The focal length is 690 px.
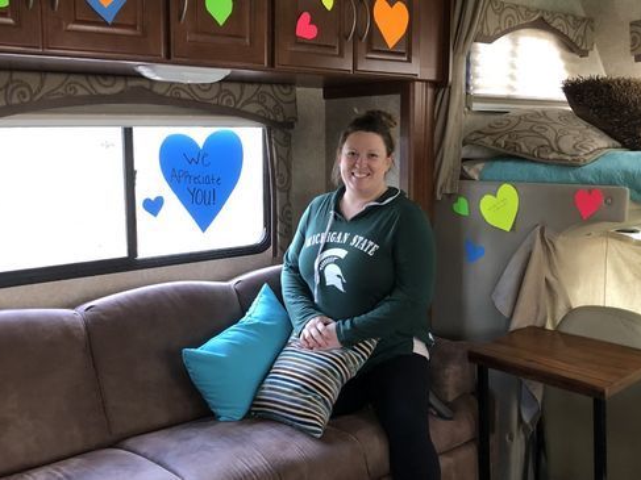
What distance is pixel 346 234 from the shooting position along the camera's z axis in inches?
95.0

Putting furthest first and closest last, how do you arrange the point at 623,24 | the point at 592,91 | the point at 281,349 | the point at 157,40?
the point at 623,24
the point at 592,91
the point at 281,349
the point at 157,40

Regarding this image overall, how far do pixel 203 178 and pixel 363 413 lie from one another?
3.84 ft

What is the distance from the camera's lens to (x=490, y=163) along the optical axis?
290cm

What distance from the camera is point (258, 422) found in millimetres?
2274

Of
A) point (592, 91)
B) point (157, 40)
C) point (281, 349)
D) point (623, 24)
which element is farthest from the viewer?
point (623, 24)

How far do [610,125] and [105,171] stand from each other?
6.52ft

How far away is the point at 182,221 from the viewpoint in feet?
9.28

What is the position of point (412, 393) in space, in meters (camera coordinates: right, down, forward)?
(0.30, 0.51, 2.31)

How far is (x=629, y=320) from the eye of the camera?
2581 millimetres

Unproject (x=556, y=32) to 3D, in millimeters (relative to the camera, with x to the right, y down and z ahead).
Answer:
(1227, -1084, 3657)

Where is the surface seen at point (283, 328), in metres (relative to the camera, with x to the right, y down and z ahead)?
(-0.13, 0.32, 2.49)

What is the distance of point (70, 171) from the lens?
99.6 inches

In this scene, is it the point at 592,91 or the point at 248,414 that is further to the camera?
the point at 592,91

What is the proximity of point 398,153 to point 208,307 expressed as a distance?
1083mm

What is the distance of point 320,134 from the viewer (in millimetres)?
3240

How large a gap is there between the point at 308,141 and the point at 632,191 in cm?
139

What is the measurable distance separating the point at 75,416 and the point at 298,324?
786mm

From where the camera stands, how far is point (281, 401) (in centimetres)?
225

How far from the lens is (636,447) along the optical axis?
250 centimetres

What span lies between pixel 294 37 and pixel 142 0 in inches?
23.2

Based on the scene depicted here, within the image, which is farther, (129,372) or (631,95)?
(631,95)
